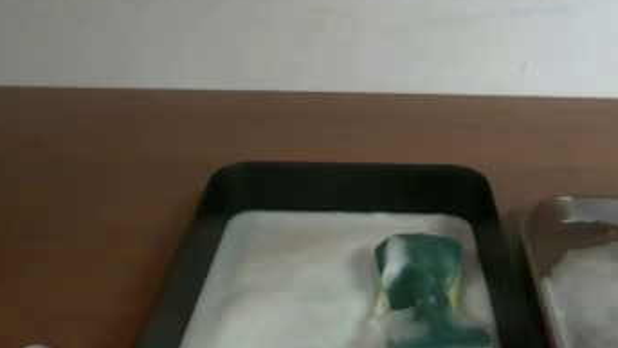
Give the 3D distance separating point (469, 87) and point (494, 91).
2.7 centimeters
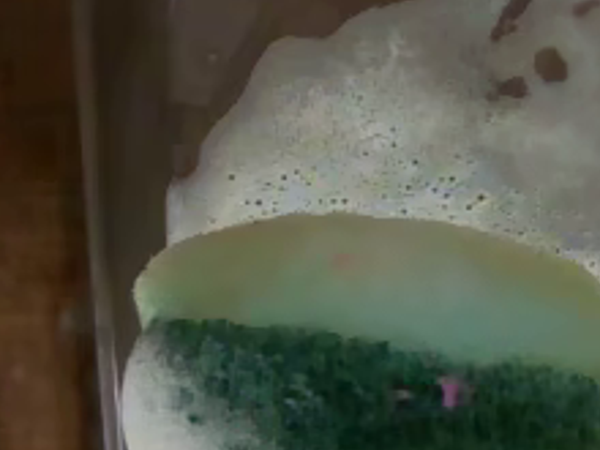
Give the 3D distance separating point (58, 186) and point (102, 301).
2.5 centimeters
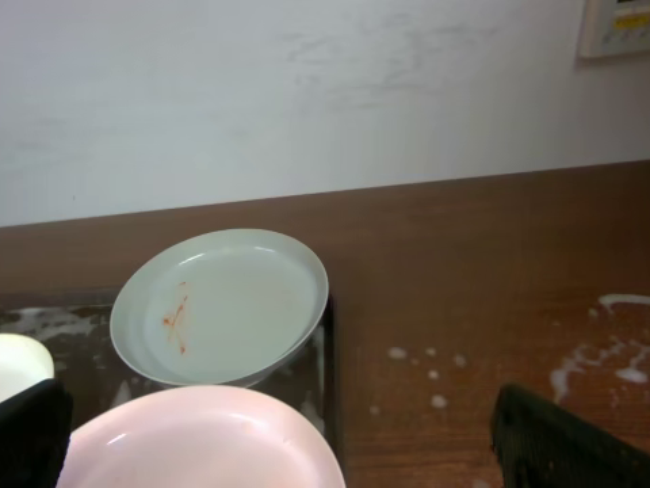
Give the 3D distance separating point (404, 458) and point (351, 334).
11.6 centimeters
